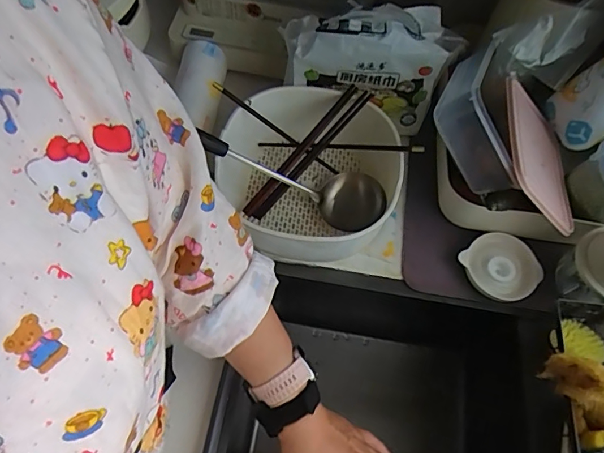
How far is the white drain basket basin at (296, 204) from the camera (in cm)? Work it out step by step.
Edge pixels: (214, 172), (405, 172)
Real size ≈ 26.1 cm
Apparent size = 405 − 214 = 191 px
Focal length ≈ 450 px
Distance from the camera = focal length × real size ÷ apparent size = 450 × 26.1 ÷ 191 = 61.5 cm
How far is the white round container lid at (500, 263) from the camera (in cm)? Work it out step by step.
Edge pixels: (477, 237), (527, 297)
Real size ≈ 10.5 cm
Apparent size = √((527 − 477)² + (297 − 237)²) = 78 px
Distance from the camera = focal length × real size ÷ apparent size = 450 × 10.5 ÷ 78 = 60.6 cm
